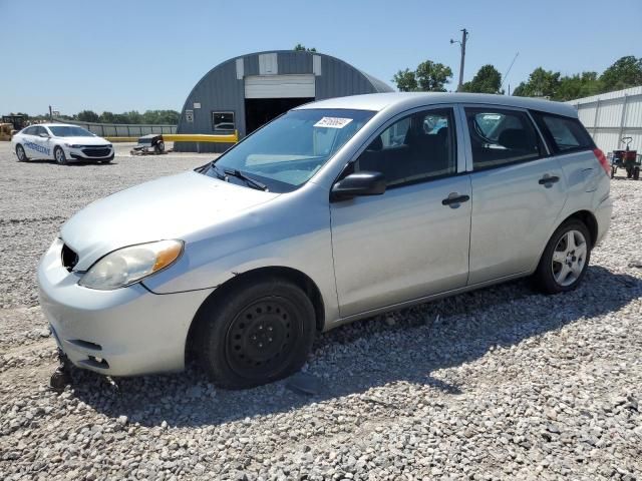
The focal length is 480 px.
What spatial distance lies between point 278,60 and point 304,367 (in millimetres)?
27110

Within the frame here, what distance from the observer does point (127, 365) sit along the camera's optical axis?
264 cm

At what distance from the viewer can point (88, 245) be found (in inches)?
111

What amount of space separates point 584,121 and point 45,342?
21.9 m

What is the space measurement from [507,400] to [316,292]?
131 centimetres

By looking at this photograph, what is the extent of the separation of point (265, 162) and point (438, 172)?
4.26ft

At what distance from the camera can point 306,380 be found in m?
3.06

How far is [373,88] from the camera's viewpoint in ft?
88.4

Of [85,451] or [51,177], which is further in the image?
[51,177]

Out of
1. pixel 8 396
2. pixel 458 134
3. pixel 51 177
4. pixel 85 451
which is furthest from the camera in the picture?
pixel 51 177

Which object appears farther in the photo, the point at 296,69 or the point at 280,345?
the point at 296,69

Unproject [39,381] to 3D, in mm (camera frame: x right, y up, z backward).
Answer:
(-1772, -888, -3031)

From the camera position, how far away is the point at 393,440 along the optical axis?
2.50 meters

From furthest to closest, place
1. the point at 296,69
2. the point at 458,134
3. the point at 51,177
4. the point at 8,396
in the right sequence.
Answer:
the point at 296,69, the point at 51,177, the point at 458,134, the point at 8,396

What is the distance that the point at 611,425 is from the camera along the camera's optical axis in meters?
2.62

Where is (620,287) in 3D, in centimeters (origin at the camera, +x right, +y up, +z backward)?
(293, -46, -470)

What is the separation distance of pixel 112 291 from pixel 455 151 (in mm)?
2548

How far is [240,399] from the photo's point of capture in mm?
2867

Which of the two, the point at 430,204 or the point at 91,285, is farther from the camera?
the point at 430,204

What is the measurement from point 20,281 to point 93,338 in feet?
9.34

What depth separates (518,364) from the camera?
3.29 metres

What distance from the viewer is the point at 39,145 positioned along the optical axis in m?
18.7

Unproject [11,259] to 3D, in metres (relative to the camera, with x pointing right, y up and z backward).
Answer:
(-3.58, -0.21, -5.57)
